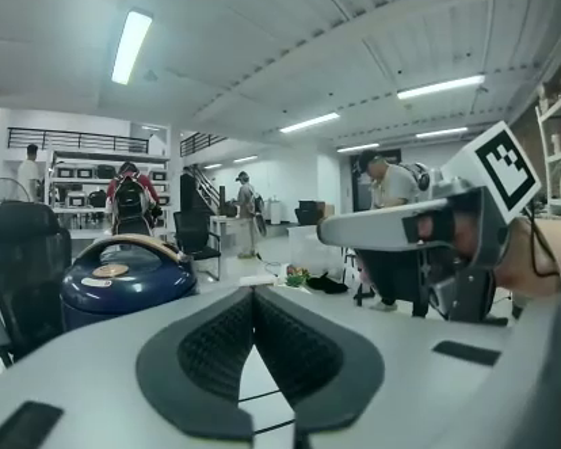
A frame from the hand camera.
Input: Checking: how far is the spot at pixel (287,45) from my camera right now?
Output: The picture puts the spot at pixel (287,45) at a depth of 1.80 meters.
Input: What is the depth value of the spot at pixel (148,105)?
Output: The estimated depth of the spot at pixel (148,105) from the camera is 2.74 meters.
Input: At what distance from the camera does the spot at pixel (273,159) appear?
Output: Measured from the camera, the spot at pixel (273,159) is 5.64 meters away.
